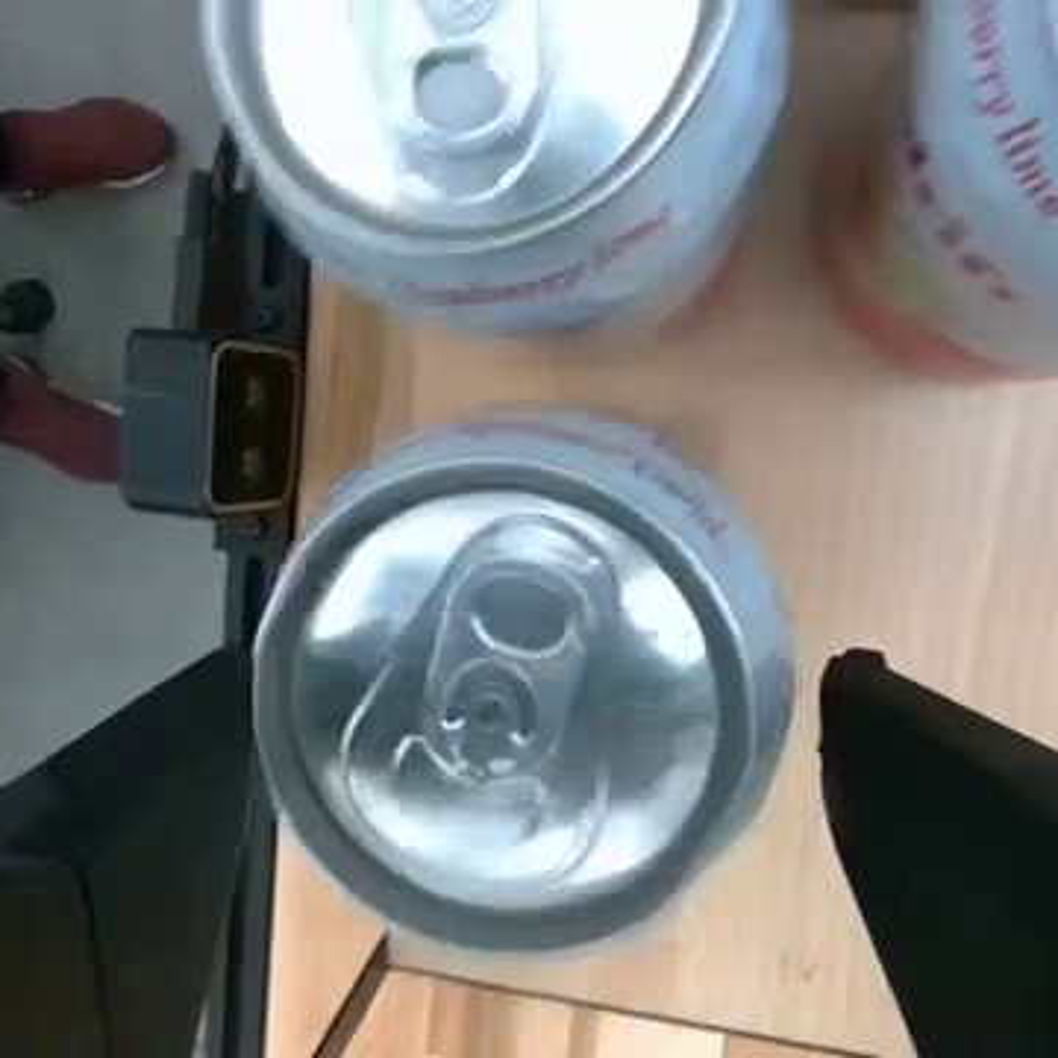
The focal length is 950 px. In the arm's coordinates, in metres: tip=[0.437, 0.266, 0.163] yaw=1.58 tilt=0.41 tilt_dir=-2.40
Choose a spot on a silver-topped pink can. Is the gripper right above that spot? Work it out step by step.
Silver-topped pink can: at (521, 706)
Where the gripper would land: (546, 694)
Error right in the picture ~ 0.000 m
Error up in the picture ~ 0.002 m
Picture right, in the arm's axes = (cos(yaw), sin(yaw)) = (cos(1.58), sin(1.58)) = (-0.009, 1.000)
Picture up, in the arm's axes = (-sin(yaw), cos(yaw)) = (-1.000, -0.009)
Move = error right * picture right + error up * picture up = 0.000 * (-0.009, 1.000) + 0.002 * (-1.000, -0.009) = (-0.002, 0.000) m
Target = tip + move = (0.437, 0.266) + (-0.002, 0.000) = (0.435, 0.266) m
Length of the move = sqrt((-0.002)**2 + 0.000**2) = 0.002 m
Lined up (within 0.02 m)? 0.002 < 0.02, so yes
